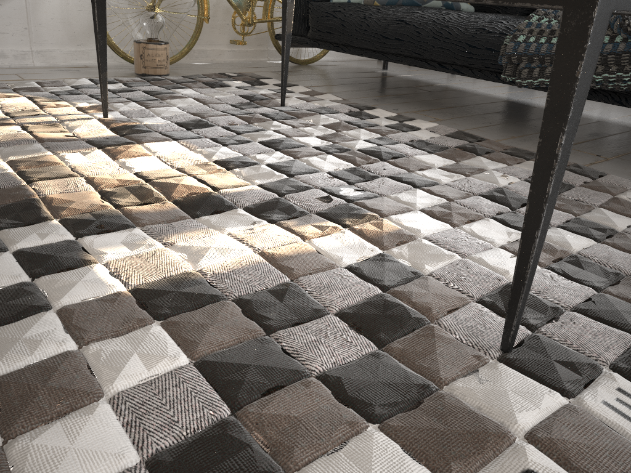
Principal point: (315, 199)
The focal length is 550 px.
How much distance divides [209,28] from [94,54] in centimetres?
70

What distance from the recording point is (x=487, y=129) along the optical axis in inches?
82.8

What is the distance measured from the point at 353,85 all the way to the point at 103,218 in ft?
6.71

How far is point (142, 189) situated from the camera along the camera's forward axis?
1163mm

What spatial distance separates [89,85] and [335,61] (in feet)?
6.58

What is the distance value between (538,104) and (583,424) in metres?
2.44

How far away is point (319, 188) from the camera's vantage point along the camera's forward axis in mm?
1267

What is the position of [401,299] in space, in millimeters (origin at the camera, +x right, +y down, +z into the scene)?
(129, 150, 819)

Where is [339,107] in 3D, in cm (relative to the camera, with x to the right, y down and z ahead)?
(10, -36, 215)

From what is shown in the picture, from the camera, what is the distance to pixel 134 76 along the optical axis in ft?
8.62

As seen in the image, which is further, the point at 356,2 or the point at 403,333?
the point at 356,2

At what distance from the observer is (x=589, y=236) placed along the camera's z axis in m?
1.13

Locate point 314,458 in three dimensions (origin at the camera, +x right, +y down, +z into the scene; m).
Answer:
(0.00, 0.25, 0.53)

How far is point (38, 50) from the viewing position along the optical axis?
267 centimetres

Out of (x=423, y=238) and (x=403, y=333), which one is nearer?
(x=403, y=333)

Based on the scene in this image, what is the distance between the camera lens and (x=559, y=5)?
0.57 metres

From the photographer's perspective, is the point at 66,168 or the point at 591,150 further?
the point at 591,150

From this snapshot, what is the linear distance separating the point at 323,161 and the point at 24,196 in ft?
2.38

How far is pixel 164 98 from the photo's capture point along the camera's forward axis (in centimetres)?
206

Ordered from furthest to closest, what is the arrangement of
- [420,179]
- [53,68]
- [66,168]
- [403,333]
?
[53,68]
[420,179]
[66,168]
[403,333]

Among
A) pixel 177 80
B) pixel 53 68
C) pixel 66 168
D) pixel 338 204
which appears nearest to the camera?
pixel 338 204

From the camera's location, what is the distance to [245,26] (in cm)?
338

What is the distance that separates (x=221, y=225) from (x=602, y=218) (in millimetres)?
852
